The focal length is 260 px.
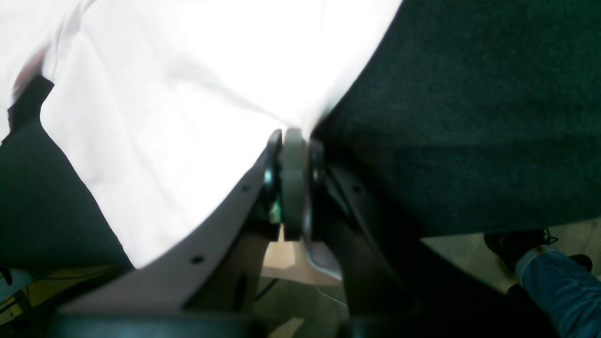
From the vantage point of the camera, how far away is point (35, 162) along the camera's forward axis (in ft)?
0.61

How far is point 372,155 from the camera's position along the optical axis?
4.68 inches

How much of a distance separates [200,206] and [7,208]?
0.21 metres

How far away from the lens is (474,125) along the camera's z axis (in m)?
0.10

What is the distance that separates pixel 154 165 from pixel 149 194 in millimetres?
19

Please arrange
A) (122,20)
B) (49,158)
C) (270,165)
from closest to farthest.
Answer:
(270,165) < (122,20) < (49,158)

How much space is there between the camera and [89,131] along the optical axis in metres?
0.16

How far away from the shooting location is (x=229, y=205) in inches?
3.00

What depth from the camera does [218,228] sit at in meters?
0.07

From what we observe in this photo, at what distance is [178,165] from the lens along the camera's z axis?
139 mm

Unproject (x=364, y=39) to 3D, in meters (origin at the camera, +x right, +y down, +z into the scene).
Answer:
(0.026, -0.054, 0.106)

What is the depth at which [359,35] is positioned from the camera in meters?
0.11

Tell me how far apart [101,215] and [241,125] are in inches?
5.28

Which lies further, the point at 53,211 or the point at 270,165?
the point at 53,211

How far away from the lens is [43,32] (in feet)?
0.45

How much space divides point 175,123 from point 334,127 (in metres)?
0.08

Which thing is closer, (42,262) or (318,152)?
(318,152)

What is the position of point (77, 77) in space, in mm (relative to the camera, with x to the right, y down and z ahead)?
(-130, -53, 148)

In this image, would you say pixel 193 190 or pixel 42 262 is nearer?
pixel 193 190

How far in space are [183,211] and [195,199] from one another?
0.01 m

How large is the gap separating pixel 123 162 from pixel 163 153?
0.03 metres

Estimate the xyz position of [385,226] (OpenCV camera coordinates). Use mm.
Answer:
(22, 15, 68)

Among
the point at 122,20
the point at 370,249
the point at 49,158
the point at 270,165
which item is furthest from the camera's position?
the point at 49,158
